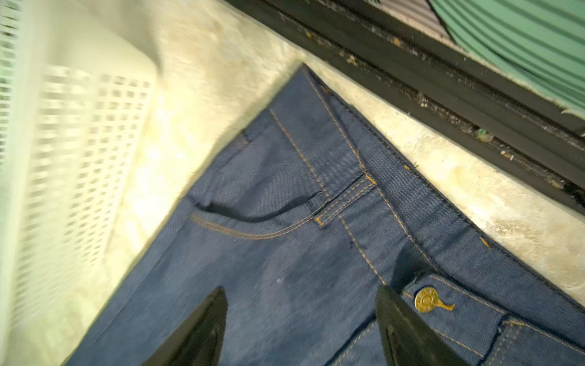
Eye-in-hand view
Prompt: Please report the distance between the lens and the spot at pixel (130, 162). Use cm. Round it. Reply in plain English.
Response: I'd estimate 23 cm.

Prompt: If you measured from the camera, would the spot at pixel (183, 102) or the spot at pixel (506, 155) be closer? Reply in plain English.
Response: The spot at pixel (506, 155), by the look of it.

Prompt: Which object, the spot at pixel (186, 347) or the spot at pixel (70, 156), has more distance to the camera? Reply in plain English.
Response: The spot at pixel (70, 156) is the farther one.

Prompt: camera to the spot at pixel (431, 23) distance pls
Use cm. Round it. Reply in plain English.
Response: The depth is 16 cm.

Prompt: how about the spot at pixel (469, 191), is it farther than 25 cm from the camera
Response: Nope.

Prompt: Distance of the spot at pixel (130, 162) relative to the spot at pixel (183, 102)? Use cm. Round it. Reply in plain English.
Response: Just about 10 cm.

